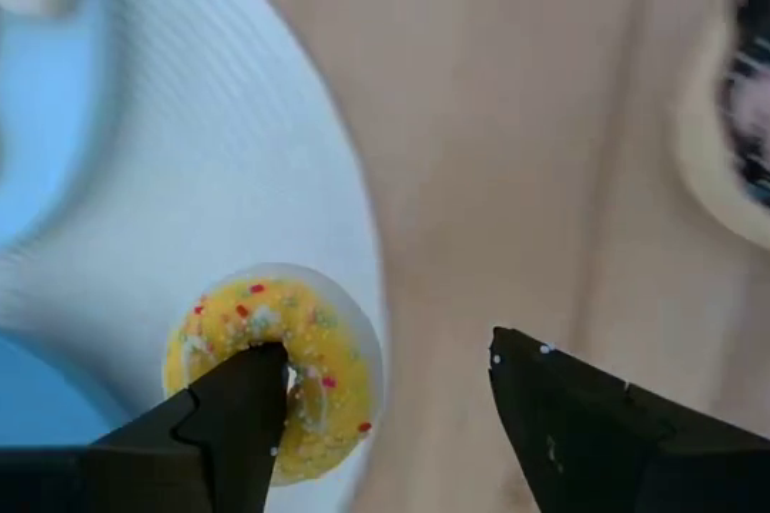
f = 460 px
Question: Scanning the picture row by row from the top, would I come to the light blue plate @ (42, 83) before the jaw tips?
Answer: Yes.

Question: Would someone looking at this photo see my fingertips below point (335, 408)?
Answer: No.

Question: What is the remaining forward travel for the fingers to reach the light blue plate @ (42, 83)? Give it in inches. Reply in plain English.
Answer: Along where the gripper points, the separation between its tips and the light blue plate @ (42, 83) is 4.6 in.

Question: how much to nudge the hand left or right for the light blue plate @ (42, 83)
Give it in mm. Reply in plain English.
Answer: The horizontal offset in the image from the tool tip to the light blue plate @ (42, 83) is 142 mm to the left.

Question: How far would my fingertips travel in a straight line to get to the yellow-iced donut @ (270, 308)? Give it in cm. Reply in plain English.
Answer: Measured at the fingertips, my distance to the yellow-iced donut @ (270, 308) is 3.0 cm.

